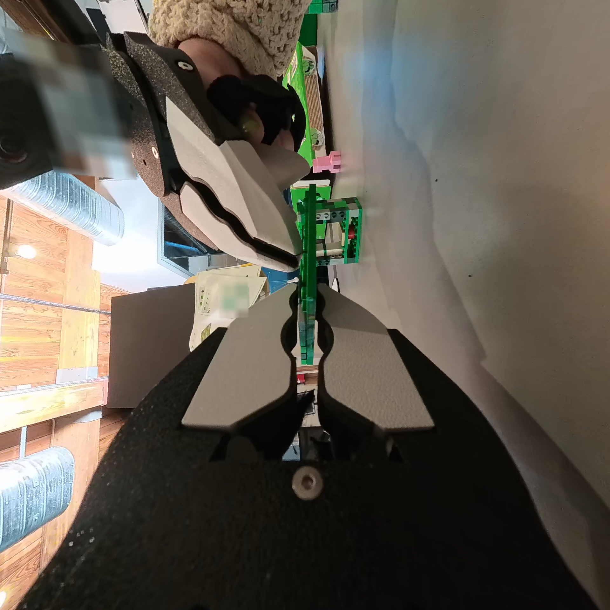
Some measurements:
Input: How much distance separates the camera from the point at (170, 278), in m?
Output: 3.400 m
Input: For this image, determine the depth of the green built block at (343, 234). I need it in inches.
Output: 10.8 in
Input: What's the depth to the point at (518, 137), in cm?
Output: 7.1 cm
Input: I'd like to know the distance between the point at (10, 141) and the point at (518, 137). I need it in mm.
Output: 206 mm
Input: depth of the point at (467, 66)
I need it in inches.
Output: 3.5 in
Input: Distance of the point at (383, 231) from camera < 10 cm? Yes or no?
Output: no
